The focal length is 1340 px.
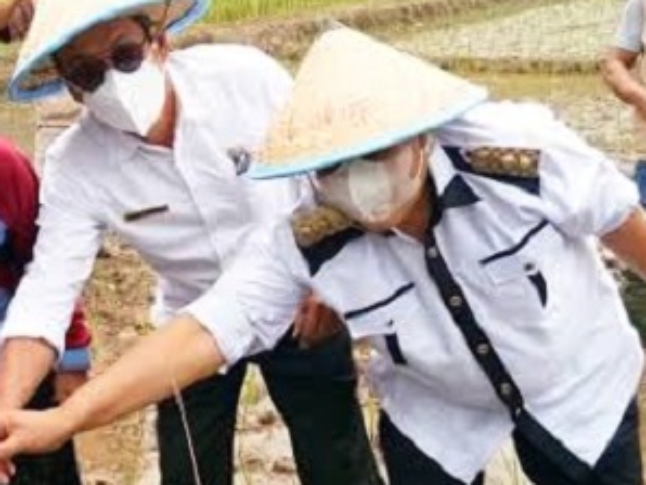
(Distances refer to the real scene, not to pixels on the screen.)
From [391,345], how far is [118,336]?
299 centimetres

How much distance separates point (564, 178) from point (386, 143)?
0.40m

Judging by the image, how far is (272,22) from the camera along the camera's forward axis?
15.4m

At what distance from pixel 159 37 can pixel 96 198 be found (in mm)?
341

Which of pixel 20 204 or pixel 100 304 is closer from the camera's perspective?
pixel 20 204

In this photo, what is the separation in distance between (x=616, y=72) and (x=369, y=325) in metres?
2.63

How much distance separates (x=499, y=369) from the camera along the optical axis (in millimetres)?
2397

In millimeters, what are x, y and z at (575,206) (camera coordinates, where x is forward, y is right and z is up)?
(2310, 431, 60)

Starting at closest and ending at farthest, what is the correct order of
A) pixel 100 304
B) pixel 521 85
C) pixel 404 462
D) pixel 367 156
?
pixel 367 156, pixel 404 462, pixel 100 304, pixel 521 85

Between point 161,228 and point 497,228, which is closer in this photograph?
point 497,228

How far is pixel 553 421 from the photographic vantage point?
2431mm

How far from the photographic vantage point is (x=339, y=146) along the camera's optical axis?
2.09 metres

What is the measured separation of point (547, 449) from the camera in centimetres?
245

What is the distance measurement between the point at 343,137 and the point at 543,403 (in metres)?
0.67

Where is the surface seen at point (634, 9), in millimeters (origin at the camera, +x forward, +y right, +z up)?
(4738, 1078, 806)

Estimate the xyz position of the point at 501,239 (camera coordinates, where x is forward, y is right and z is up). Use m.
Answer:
(2.30, 0.30, 0.00)

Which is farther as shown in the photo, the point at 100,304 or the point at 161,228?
the point at 100,304

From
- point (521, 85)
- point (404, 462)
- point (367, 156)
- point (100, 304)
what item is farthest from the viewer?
point (521, 85)

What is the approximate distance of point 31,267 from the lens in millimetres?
2612

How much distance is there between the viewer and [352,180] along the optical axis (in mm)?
2151

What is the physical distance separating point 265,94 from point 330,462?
0.81m

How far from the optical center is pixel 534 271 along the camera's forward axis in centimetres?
235

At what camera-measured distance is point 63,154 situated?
2685 millimetres
